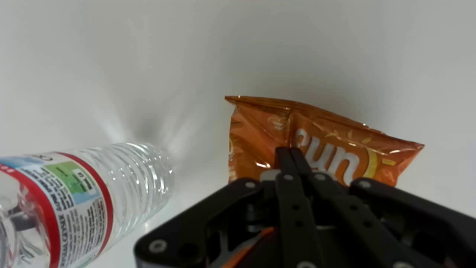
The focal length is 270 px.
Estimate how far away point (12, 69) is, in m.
0.26
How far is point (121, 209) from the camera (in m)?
0.15
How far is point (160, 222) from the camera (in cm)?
24.3
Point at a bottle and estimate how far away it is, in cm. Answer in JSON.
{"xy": [80, 194], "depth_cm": 12.2}
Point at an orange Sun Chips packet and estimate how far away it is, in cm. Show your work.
Position in the image: (347, 150)
Edges: (229, 138), (423, 145)
Apparent size = √((423 - 229)² + (145 - 138)²) = 194 px
Physical size ≈ 12.0 cm
Depth = focal length · physical size / apparent size = 270 · 12.0 / 194 = 16.7 cm
